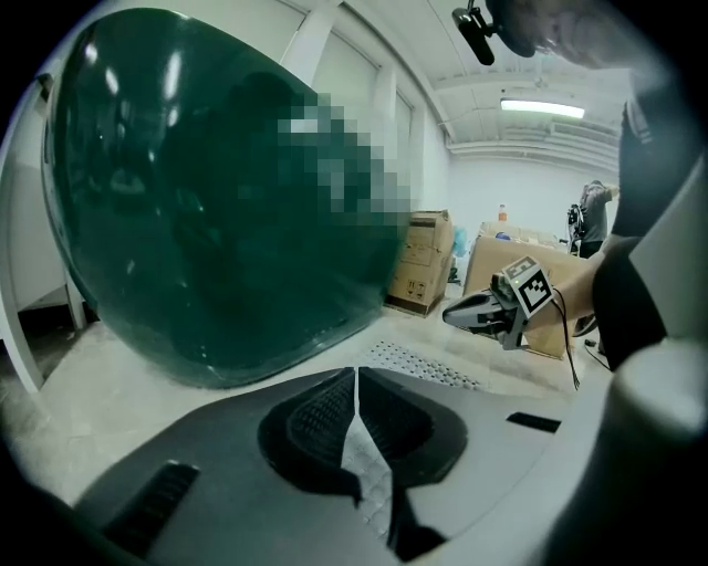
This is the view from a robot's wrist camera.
| d_depth(point (x=410, y=231), the mat near (x=426, y=362)) | 0.35 m |
| direct distance the mat near (x=426, y=362)–point (x=326, y=147) | 0.62 m |
| excess range of point (x=339, y=209) relative to point (x=326, y=147) | 0.08 m |
| point (x=240, y=242)/point (x=356, y=328) farther from lens | point (x=356, y=328) |
| point (x=308, y=168) depth estimate | 0.24 m |
